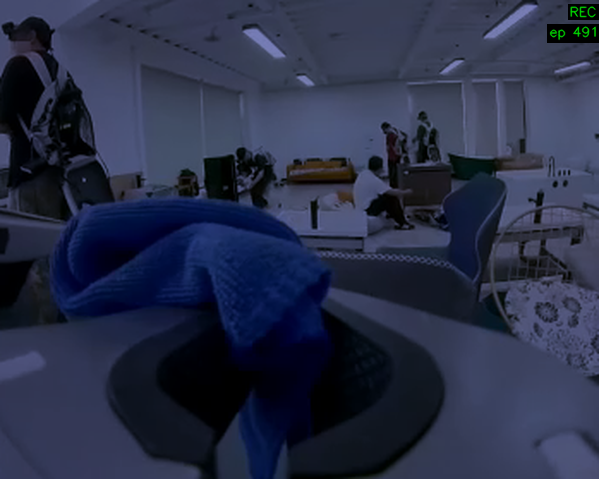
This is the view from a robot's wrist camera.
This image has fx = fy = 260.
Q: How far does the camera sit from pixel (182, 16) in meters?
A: Measured from the camera, pixel (182, 16) is 2.12 metres away.
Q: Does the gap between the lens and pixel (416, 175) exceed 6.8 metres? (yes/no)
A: No
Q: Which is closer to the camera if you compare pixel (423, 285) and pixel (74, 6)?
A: Out of pixel (423, 285) and pixel (74, 6), closest to the camera is pixel (423, 285).
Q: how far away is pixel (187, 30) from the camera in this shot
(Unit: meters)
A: From the look of it, pixel (187, 30) is 2.50 metres from the camera.
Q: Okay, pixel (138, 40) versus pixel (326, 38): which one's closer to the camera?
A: Of pixel (138, 40) and pixel (326, 38), the one in front from the camera's view is pixel (138, 40).
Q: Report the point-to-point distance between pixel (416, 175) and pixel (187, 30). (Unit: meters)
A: From pixel (416, 175) to pixel (187, 30) it is 3.94 metres.
